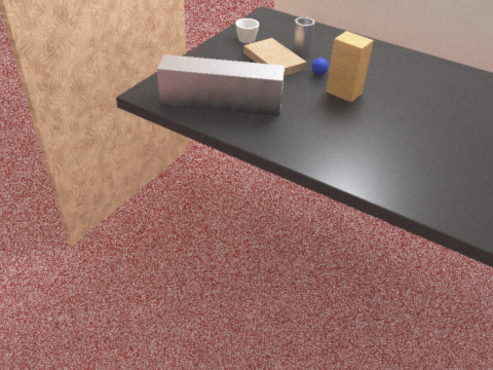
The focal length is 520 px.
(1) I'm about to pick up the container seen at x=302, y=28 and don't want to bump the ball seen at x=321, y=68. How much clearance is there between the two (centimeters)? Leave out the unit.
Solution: 7.6
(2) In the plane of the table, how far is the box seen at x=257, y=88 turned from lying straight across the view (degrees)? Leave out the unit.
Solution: 7
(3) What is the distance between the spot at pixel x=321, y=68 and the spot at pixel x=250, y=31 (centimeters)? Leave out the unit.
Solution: 23.2
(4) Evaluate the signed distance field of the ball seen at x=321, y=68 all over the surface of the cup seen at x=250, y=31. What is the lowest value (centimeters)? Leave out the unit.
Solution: 19.4
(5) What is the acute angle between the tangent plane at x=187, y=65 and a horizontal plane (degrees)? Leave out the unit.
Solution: 0
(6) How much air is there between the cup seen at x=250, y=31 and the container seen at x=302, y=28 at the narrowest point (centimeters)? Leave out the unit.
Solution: 9.7
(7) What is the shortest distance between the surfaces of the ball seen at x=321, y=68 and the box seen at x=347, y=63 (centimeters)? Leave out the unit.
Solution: 3.6
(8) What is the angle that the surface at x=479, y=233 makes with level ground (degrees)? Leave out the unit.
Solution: 0
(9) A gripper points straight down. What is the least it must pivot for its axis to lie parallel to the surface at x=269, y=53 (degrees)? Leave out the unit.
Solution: 90
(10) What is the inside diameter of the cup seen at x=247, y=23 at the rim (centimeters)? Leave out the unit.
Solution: 5.4
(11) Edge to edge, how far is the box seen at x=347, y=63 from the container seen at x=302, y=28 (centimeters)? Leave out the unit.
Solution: 14.6
